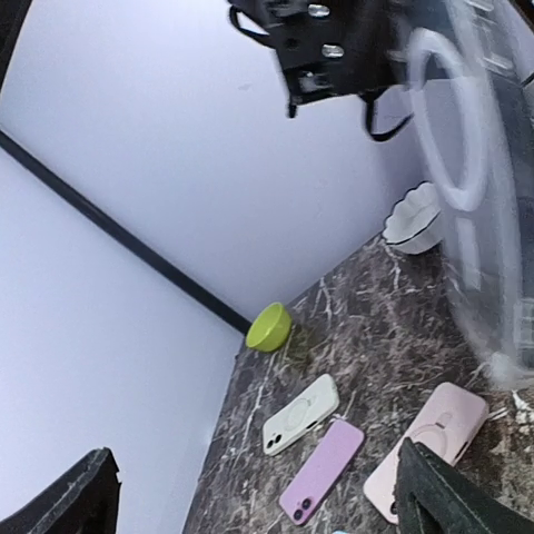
which way to nudge the arm for the phone case at (338, 447), left or right
Right
How far does the phone case at (338, 447) lie from the point of view of this shot? Roughly is fine.
44 cm
